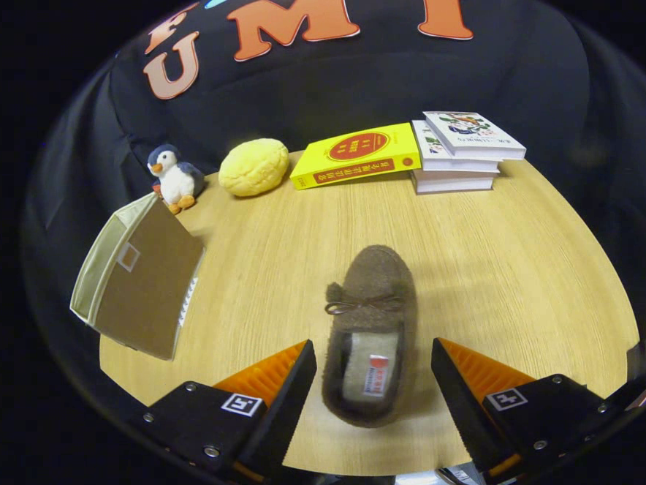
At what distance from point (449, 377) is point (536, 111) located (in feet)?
2.694

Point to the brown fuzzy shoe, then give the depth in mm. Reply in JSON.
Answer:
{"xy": [371, 327], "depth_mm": 191}

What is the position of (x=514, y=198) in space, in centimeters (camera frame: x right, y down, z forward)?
(33.2, -9.5, 31.8)

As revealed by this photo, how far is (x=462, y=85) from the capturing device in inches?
16.72

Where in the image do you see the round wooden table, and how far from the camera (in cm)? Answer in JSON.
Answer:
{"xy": [495, 268], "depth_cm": 25.2}

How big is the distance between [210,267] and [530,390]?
0.479 metres

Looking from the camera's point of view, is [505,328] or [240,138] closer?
[505,328]

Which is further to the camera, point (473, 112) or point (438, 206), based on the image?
point (473, 112)

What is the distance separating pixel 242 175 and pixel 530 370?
61.2 centimetres

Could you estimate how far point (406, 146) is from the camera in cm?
39.6

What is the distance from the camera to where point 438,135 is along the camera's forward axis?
15.87 inches

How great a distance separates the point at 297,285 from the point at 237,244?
0.581ft

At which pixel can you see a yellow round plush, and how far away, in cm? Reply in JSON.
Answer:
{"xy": [254, 166], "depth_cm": 47.3}

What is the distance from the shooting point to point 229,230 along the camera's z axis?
0.484 meters

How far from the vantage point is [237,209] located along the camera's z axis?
53.0 centimetres

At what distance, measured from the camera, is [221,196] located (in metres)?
0.602

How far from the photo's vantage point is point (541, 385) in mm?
47

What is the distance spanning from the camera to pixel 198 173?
0.631 m

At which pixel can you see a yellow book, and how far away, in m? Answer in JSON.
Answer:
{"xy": [357, 157], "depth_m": 0.433}

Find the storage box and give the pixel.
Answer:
[142, 285]

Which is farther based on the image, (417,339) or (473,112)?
(473,112)

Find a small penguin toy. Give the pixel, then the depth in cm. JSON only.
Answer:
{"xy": [173, 178], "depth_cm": 56.2}

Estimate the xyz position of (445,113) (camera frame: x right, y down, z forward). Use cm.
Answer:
(28.6, -38.2, 46.3)
